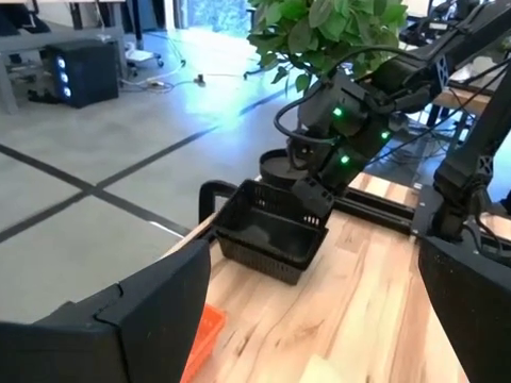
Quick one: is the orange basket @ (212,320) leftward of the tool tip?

Yes

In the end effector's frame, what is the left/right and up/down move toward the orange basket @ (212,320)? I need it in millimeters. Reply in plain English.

In the end effector's frame, pointing the fingers straight at the orange basket @ (212,320) calls for a shift of 94 mm left and 219 mm down.

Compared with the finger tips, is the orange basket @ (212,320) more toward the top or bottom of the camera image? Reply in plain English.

The orange basket @ (212,320) is closer to the bottom edge than the finger tips.

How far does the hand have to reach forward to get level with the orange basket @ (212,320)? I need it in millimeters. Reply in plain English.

Counting only the direction the gripper points, the orange basket @ (212,320) is ahead of the jaw tips by 230 mm.

